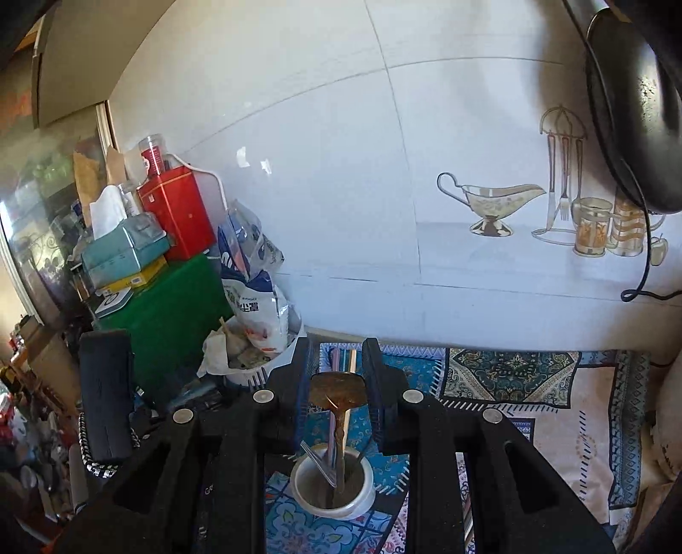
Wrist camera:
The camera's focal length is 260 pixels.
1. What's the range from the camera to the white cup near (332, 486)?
Estimated at 24.8 centimetres.
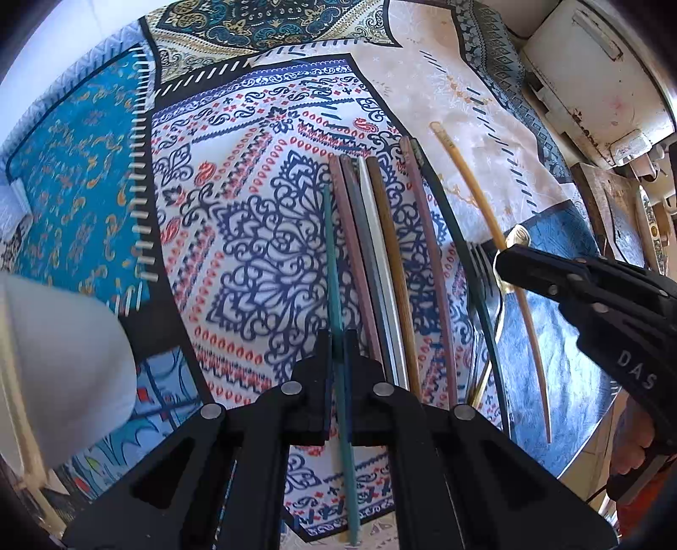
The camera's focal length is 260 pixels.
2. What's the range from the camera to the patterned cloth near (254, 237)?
Estimated at 13.1 centimetres.
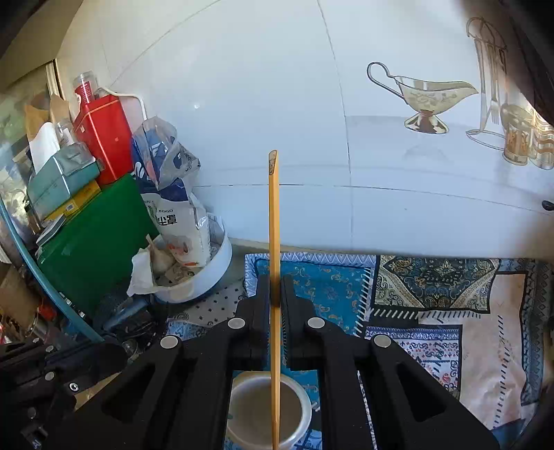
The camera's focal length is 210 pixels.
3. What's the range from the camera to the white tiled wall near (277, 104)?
Estimated at 23.1 centimetres.
